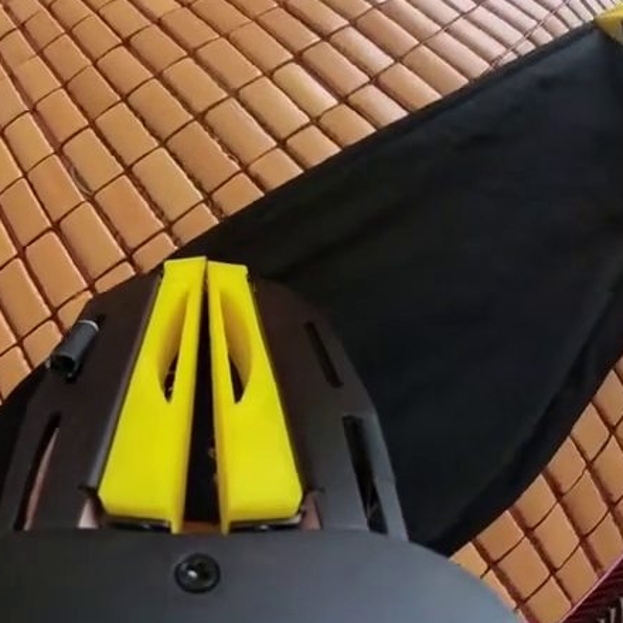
[request] Judge whether pixel column 227, row 248 lies more than 40 centimetres away from the camera. (Y/N)
[reply] N
[request] What's the distance to the black pants at column 504, row 232 from the camera position, in cm?
[reply] ~21.4 centimetres
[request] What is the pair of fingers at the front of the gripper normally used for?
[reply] Grasping and holding objects.
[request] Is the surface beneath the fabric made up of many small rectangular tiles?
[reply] Yes, the surface consists of many small rectangular tiles.
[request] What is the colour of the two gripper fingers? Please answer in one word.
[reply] Yellow
